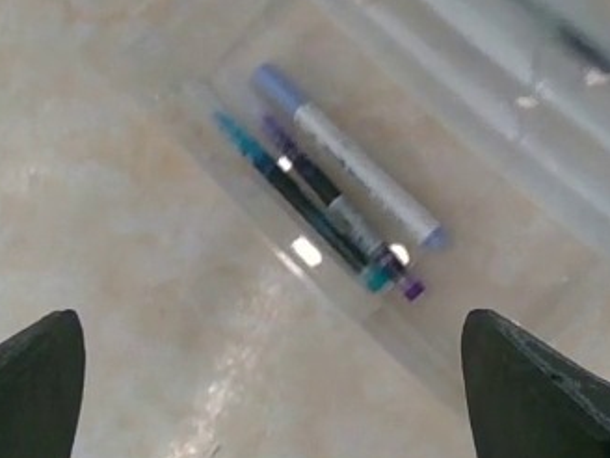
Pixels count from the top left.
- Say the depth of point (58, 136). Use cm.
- 42.5 centimeters
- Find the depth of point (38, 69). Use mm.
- 433 millimeters
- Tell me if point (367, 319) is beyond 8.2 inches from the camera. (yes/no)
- yes
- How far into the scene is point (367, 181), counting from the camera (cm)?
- 38.6 centimeters
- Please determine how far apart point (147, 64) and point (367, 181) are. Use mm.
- 135 millimeters
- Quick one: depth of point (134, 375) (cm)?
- 39.8 centimeters
